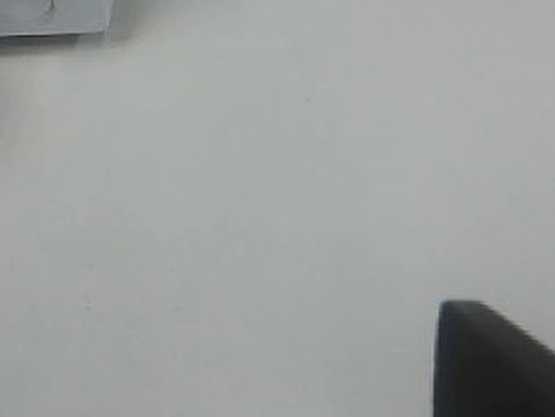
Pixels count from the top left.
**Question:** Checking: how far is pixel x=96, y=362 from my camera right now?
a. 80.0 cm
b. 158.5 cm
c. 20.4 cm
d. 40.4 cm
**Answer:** d. 40.4 cm

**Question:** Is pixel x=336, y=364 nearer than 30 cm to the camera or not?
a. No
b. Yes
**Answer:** a. No

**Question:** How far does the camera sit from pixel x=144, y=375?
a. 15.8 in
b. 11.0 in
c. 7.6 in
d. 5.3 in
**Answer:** a. 15.8 in

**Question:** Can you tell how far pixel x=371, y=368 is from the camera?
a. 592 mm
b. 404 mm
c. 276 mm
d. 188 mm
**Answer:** b. 404 mm

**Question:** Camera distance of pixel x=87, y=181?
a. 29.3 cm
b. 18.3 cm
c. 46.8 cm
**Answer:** c. 46.8 cm

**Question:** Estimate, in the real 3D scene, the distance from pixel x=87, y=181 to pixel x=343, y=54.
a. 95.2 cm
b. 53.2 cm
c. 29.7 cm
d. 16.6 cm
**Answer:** d. 16.6 cm

